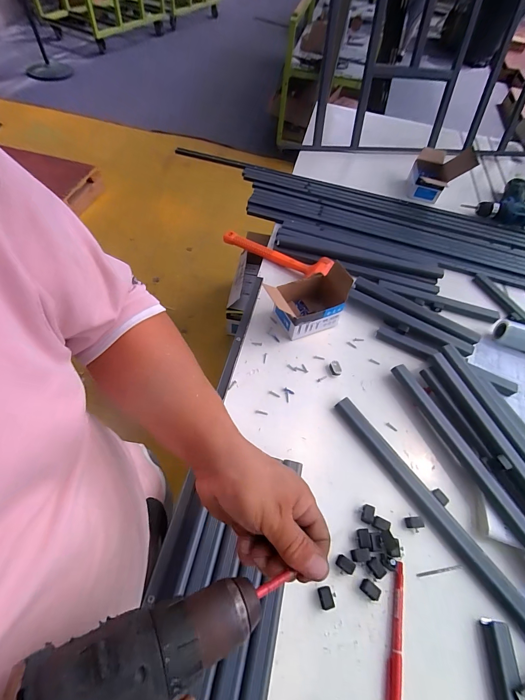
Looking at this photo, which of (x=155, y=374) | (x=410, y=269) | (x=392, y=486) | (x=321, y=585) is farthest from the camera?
(x=410, y=269)

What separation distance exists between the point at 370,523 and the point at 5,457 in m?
0.43

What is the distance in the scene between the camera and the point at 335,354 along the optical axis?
1.997 feet

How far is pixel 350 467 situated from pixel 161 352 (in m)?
0.34

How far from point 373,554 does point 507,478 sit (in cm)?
22.5

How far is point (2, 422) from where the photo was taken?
19.3 cm

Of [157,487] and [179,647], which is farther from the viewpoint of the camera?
[157,487]

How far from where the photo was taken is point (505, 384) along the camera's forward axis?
578mm

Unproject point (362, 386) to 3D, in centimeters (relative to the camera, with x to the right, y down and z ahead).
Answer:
(17.7, 6.4, 57.0)

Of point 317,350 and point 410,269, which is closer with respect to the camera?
point 317,350

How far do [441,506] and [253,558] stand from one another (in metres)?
0.33

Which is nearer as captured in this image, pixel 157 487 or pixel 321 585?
pixel 321 585

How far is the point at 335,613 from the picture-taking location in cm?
39.0

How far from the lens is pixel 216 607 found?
21.0cm

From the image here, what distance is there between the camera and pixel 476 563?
16.48 inches

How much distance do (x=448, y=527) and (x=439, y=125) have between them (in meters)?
1.20

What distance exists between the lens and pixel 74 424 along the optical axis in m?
0.25

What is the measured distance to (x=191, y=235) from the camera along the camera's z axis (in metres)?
2.13

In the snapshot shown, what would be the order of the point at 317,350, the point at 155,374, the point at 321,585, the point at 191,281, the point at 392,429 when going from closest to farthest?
the point at 155,374, the point at 321,585, the point at 392,429, the point at 317,350, the point at 191,281

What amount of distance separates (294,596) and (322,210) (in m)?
0.81

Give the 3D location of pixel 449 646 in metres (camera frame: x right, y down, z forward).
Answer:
(0.222, 0.351, 0.383)

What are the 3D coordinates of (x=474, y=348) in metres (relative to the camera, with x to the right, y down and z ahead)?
(0.401, -0.002, 0.611)

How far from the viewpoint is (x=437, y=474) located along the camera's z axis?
50.0 centimetres
